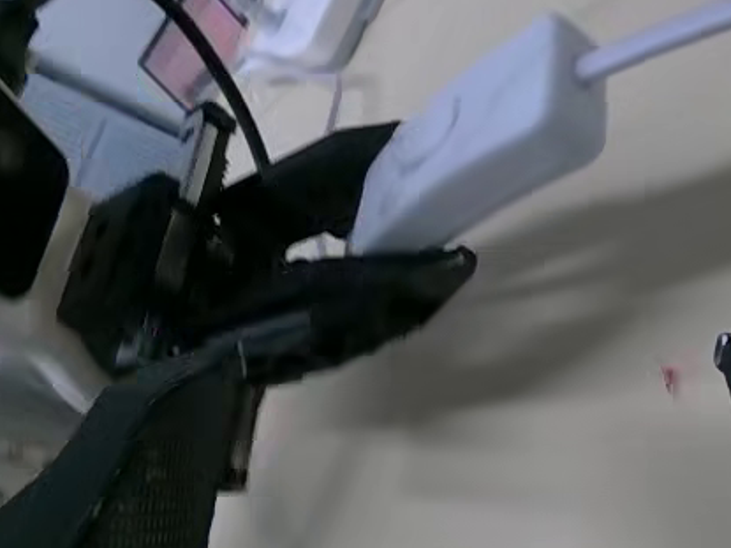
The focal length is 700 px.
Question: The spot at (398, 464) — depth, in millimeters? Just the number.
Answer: 214

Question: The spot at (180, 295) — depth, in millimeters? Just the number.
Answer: 173

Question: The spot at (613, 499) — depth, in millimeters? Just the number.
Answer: 143

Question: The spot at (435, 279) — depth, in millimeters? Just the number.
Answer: 144

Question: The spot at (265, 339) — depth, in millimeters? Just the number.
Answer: 150

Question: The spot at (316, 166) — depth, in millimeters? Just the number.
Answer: 179

